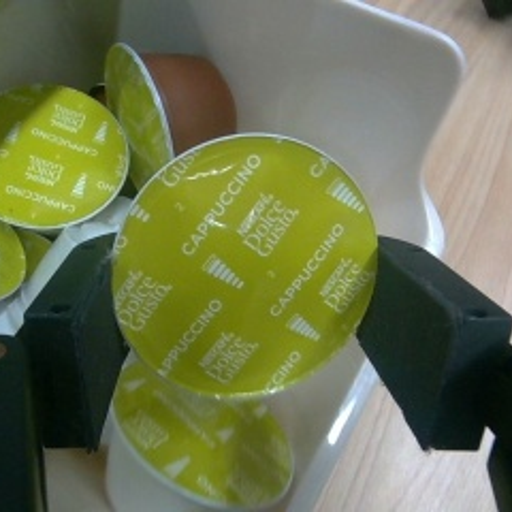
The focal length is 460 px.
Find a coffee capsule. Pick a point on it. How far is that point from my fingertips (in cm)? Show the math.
Where the fingertips would meet: pixel (242, 287), depth ≈ 11.4 cm
Coffee capsule: pixel (242, 261), depth ≈ 8.8 cm
Ahead = object depth - fingertip depth = 8.8 - 11.4 = -2.6 cm
Right of the fingertips ≈ -0.2 cm
Down from the fingertips ≈ -0.7 cm
Total distance = √(ahead² + right² + down²) = √((-2.6)² + (-0.2)² + (-0.7)²) = 2.7 cm
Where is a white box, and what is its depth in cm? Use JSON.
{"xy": [391, 65], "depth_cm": 12.6}
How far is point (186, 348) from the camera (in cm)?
9.2
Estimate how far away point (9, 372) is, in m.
0.064
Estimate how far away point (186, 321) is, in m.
0.090
